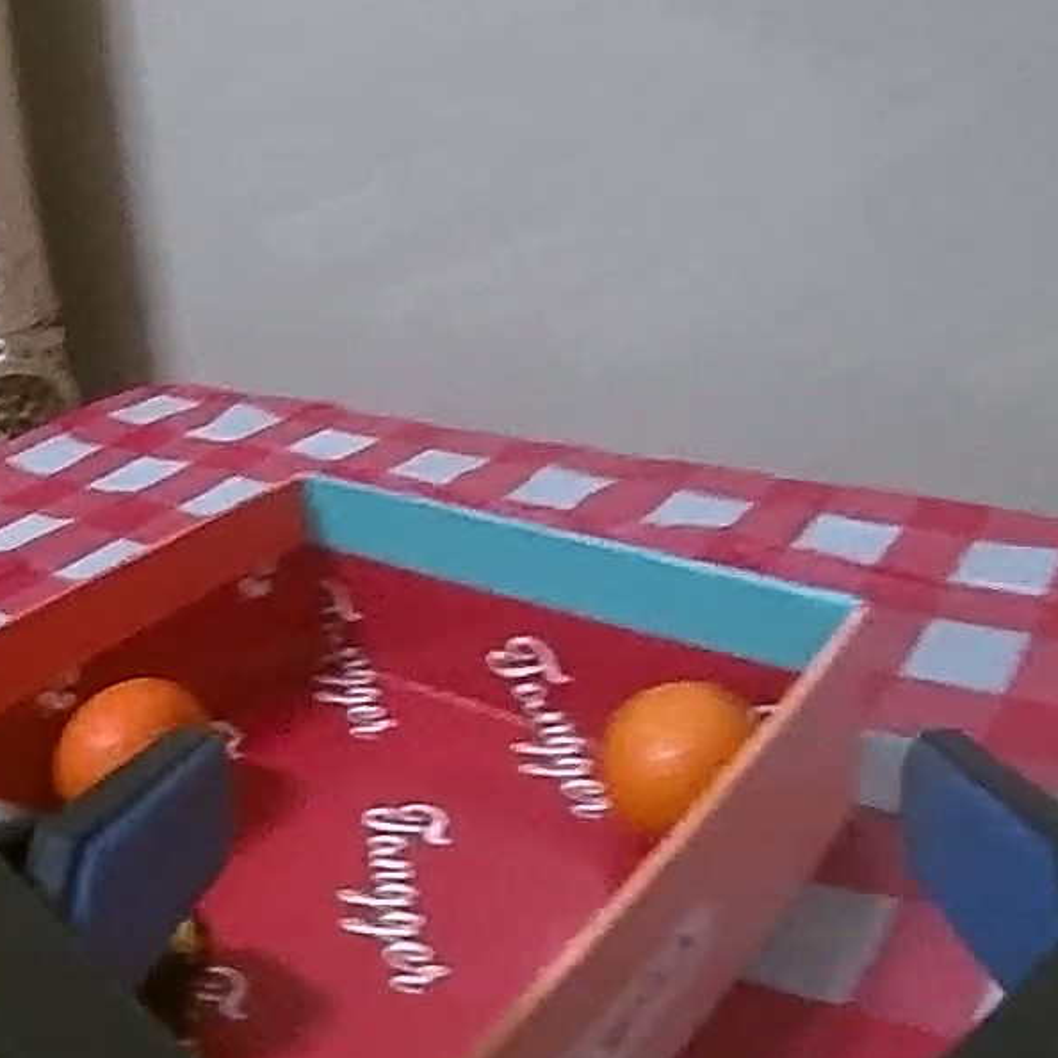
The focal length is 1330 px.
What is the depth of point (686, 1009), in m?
0.220
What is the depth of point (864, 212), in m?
0.478
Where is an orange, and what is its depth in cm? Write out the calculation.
Location: (681, 752)
Endpoints: (610, 809), (718, 686)
Size in the image = sqrt((718 - 610)**2 + (809 - 686)**2) = 164 px
Physical size ~ 3.4 cm
Distance from the camera = focal length * physical size / size in the image = 1330 * 3.4 / 164 = 27.6 cm
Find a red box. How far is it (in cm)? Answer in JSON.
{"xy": [725, 841], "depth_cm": 21.9}
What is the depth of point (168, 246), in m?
0.672
